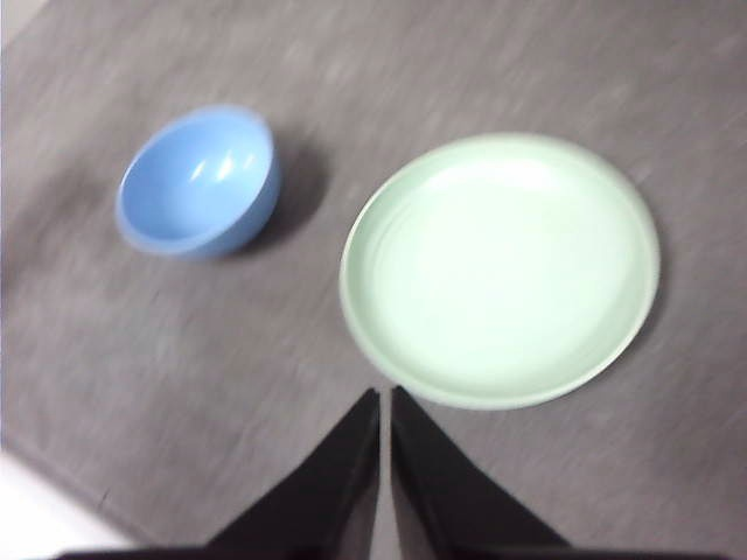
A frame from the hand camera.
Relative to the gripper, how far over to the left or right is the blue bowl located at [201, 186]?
left 15.9 centimeters
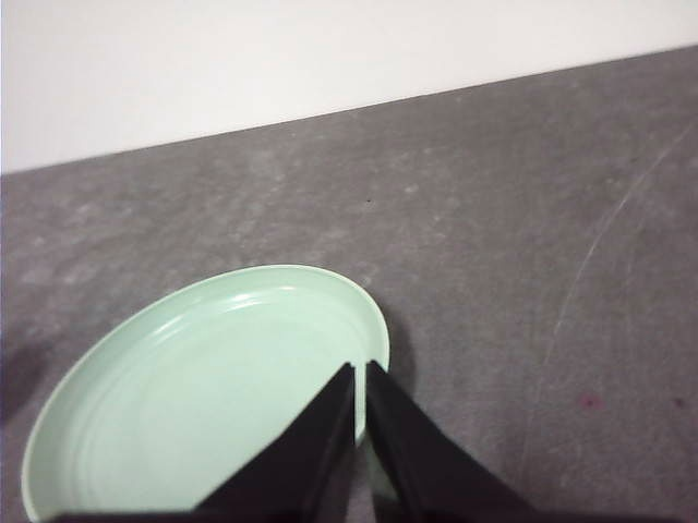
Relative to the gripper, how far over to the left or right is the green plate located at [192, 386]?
left 10.1 centimeters
